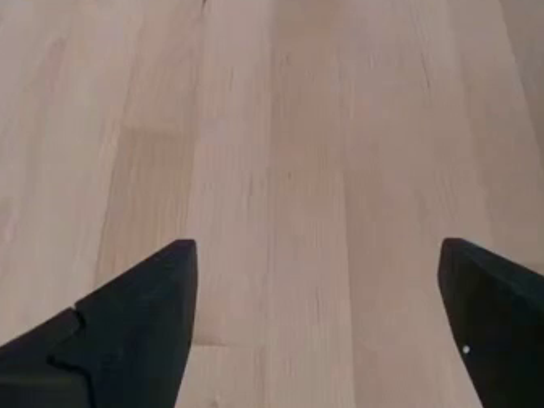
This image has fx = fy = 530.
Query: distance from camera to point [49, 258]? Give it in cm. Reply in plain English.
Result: Approximately 28.9 cm.
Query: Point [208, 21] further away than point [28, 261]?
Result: yep
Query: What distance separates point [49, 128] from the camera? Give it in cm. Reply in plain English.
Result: That's 32.3 cm.
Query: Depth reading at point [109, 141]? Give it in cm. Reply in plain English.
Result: It's roughly 32.4 cm from the lens.
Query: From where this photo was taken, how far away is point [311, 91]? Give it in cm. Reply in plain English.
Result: Point [311, 91] sits about 35.9 cm away.
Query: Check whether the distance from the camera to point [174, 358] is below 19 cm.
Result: yep
